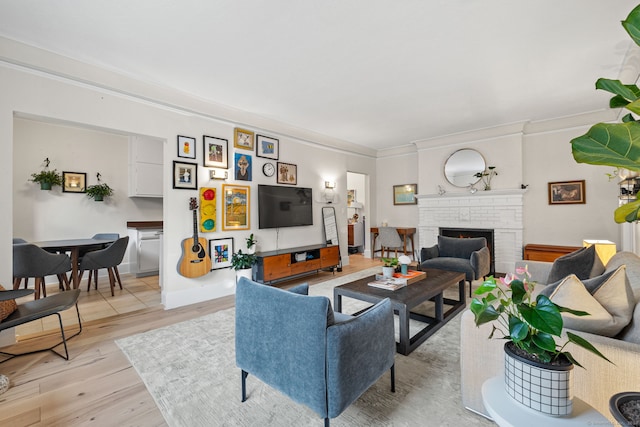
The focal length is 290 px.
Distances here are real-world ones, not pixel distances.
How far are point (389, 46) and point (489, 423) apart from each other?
2.90 m

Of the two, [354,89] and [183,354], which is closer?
[183,354]

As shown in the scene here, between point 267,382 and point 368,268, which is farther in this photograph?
point 368,268

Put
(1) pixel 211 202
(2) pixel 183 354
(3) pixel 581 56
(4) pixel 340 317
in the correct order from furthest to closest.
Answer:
(1) pixel 211 202 → (3) pixel 581 56 → (2) pixel 183 354 → (4) pixel 340 317

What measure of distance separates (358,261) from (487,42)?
482 cm

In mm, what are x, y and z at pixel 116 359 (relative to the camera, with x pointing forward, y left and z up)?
(2303, 1637, -1174)

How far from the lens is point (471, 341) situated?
5.21 ft

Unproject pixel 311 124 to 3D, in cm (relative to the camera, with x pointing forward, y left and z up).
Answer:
(492, 15, 153)

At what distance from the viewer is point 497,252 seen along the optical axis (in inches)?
202

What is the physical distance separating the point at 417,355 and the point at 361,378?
1063mm

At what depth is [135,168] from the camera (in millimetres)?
5031

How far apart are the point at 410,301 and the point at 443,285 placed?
2.23 feet

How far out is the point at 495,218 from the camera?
17.0 ft

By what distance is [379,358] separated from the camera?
5.30ft

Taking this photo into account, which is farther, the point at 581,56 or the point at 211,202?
the point at 211,202

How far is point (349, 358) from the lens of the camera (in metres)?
1.38

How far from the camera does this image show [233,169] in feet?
13.8

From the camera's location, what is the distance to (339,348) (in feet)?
4.35

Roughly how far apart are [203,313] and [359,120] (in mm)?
3658

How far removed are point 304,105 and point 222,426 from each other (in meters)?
3.68

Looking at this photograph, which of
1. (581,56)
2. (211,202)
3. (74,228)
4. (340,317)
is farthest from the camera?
(74,228)

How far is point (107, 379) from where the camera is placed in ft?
6.71

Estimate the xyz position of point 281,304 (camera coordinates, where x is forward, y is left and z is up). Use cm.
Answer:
(146, 20, -46)
